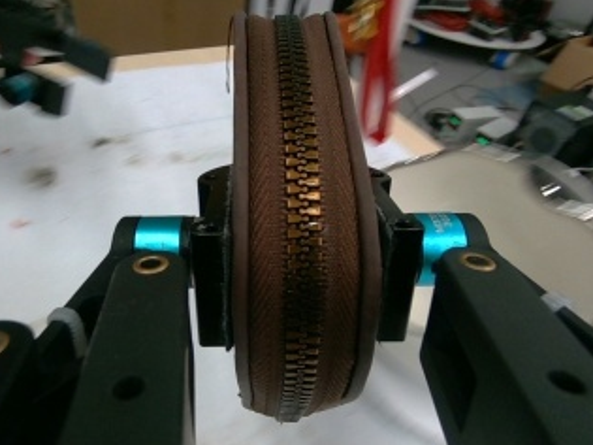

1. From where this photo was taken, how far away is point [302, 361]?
81 millimetres
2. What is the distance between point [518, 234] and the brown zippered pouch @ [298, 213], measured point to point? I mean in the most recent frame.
197 millimetres
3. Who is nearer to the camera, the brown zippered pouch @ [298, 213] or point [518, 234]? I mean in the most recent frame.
the brown zippered pouch @ [298, 213]
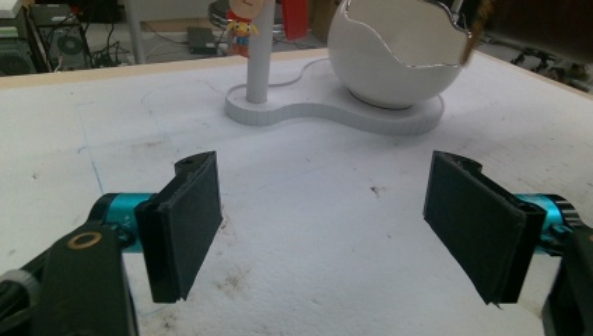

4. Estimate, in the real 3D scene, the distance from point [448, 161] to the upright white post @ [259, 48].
205 millimetres
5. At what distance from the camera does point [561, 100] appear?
455 millimetres
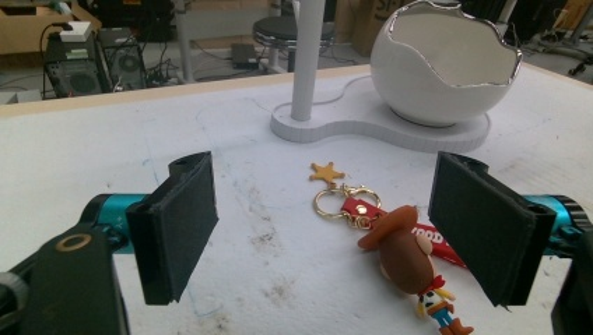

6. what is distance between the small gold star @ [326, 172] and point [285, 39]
906 millimetres
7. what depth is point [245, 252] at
189 millimetres
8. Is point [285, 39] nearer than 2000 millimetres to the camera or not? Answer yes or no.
yes
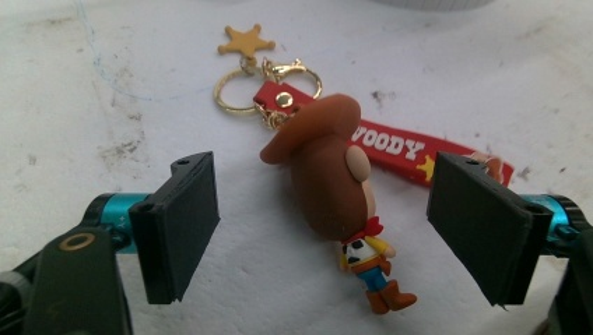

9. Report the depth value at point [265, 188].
123 millimetres
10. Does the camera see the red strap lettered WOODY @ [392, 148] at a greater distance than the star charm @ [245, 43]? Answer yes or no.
no
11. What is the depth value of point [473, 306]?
106 millimetres
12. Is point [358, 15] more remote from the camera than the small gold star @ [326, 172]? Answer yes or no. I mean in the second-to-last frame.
yes
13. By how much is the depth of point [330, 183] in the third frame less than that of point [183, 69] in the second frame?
103 millimetres
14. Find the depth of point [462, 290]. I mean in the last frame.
109 millimetres
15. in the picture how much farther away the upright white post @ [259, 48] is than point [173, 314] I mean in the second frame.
112 millimetres
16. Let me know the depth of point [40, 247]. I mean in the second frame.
160 millimetres
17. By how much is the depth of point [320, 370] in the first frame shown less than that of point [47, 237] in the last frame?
24 millimetres
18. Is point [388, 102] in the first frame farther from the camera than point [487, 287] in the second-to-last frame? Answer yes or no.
yes
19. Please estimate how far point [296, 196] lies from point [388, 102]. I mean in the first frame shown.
218 millimetres
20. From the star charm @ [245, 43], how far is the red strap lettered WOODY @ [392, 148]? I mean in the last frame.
98 millimetres
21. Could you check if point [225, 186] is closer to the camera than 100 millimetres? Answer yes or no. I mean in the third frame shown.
no
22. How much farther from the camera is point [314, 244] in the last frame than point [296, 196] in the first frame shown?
35 millimetres
